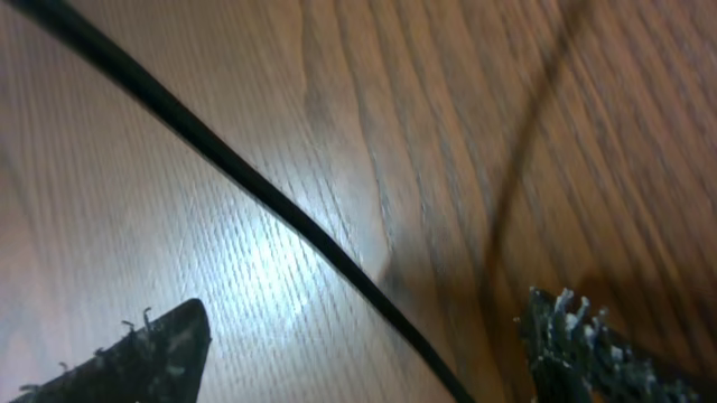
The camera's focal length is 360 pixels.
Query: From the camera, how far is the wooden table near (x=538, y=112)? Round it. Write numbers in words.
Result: twelve centimetres
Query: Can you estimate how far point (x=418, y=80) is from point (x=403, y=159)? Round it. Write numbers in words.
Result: three centimetres
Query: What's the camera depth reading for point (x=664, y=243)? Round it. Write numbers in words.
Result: eleven centimetres
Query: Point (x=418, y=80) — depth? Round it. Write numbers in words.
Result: fourteen centimetres
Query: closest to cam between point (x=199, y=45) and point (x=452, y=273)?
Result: point (x=452, y=273)
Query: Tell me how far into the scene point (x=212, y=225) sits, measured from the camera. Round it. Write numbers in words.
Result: seventeen centimetres
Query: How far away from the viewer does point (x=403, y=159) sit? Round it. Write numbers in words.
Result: fourteen centimetres
